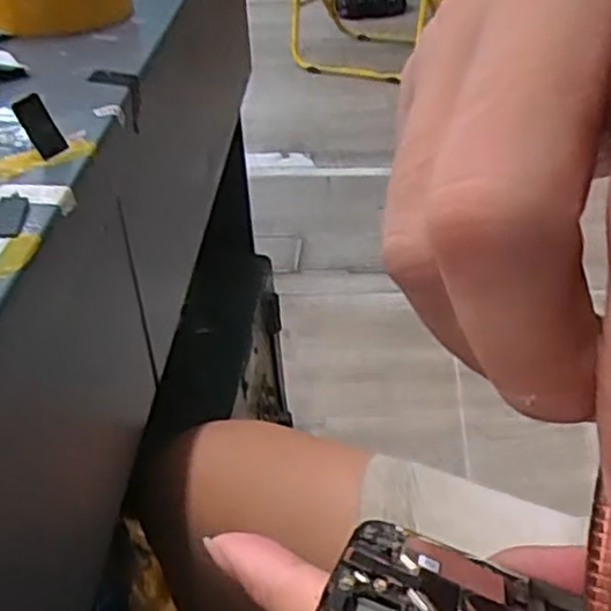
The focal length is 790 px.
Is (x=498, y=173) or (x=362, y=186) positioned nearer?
(x=498, y=173)

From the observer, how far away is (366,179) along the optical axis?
6.910ft

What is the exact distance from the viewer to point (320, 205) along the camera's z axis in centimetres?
195.2

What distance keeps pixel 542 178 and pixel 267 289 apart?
935 millimetres

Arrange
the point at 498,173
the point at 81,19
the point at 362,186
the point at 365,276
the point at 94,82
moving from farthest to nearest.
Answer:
1. the point at 362,186
2. the point at 365,276
3. the point at 81,19
4. the point at 94,82
5. the point at 498,173

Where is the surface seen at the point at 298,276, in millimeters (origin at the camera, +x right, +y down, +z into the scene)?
(-13, -58, 1631)

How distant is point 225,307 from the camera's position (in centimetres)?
97.2

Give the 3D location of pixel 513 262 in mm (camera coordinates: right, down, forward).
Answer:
(30, -6, 112)

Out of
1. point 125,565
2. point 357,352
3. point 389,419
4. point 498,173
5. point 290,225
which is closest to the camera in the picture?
point 498,173

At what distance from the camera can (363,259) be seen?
1.69 metres

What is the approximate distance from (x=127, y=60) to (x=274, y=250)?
125.4cm

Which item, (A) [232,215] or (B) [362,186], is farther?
(B) [362,186]

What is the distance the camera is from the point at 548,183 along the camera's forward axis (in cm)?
10.9

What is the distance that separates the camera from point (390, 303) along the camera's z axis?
5.113 feet

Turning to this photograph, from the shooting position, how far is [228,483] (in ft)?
1.53

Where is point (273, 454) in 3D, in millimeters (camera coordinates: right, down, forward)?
(-21, 95, 500)

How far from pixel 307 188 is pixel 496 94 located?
1928 mm

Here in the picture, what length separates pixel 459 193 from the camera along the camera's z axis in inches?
4.48

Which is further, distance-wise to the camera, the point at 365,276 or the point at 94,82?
the point at 365,276

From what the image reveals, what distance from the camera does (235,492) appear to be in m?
0.46

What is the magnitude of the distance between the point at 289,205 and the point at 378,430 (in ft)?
2.64

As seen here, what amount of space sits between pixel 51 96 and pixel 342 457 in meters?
0.26

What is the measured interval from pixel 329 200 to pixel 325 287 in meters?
0.43
